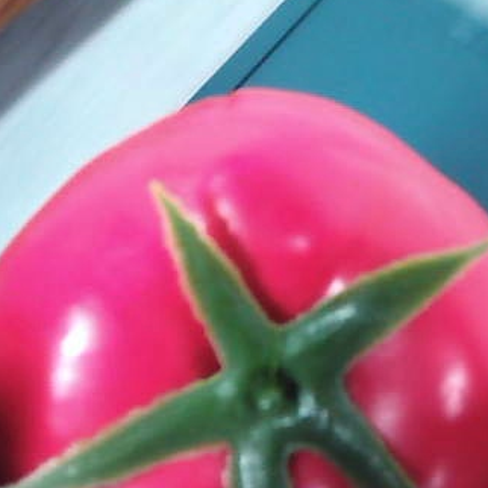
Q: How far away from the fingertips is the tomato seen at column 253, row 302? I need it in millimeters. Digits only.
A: 44
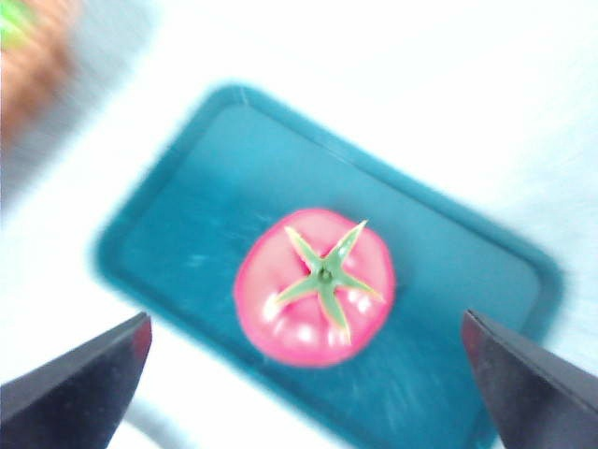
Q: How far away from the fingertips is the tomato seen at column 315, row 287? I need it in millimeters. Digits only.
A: 69
